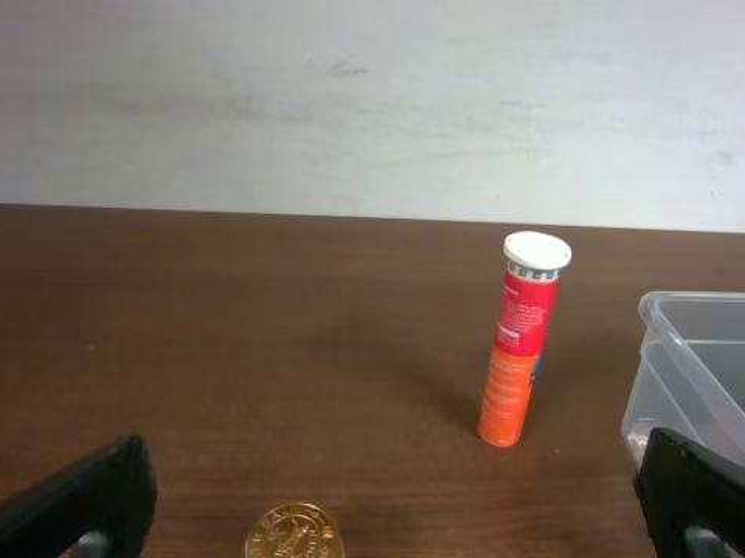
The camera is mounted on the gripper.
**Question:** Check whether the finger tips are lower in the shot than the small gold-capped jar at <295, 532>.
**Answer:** No.

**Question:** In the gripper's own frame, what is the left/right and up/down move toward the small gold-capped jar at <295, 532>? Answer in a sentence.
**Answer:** In the gripper's frame, pointing the fingers straight at the small gold-capped jar at <295, 532> calls for a shift of 4.3 centimetres left and 11.3 centimetres down.

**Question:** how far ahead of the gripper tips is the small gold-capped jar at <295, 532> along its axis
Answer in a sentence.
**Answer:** The remaining forward travel before the fingers are even with the small gold-capped jar at <295, 532> is 6.9 centimetres.

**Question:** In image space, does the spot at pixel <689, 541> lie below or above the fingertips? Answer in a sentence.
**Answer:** The spot at pixel <689, 541> appears below the fingertips in the photo.

